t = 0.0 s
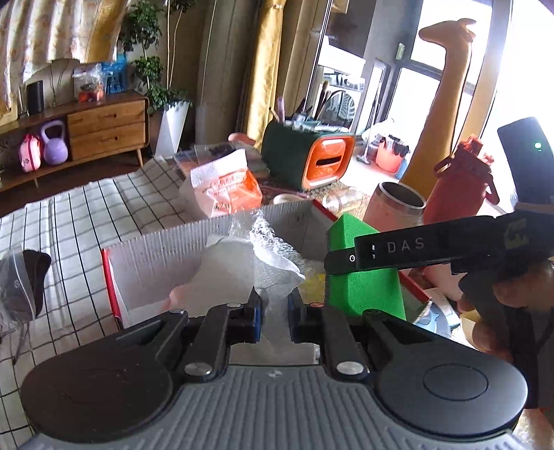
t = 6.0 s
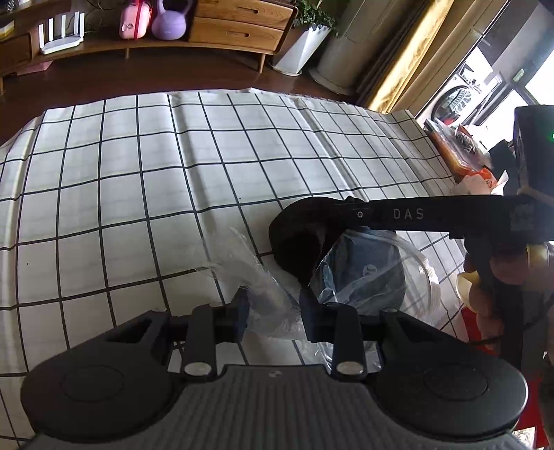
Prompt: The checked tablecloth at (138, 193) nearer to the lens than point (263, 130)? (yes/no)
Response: Yes

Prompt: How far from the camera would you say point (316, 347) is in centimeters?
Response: 17.2cm

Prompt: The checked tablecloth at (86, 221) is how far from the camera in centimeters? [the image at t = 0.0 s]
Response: 38.2cm

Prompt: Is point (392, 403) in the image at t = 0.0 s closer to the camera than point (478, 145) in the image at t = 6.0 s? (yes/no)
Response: Yes

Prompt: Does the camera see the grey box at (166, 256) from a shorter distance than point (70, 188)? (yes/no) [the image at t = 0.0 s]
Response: Yes

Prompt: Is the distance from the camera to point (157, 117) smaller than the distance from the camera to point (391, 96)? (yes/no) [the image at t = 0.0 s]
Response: Yes

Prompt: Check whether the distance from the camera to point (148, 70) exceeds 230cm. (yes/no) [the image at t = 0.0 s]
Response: No

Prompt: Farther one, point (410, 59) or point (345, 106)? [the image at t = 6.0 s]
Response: Point (410, 59)

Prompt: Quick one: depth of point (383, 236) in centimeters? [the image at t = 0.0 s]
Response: 13.0cm

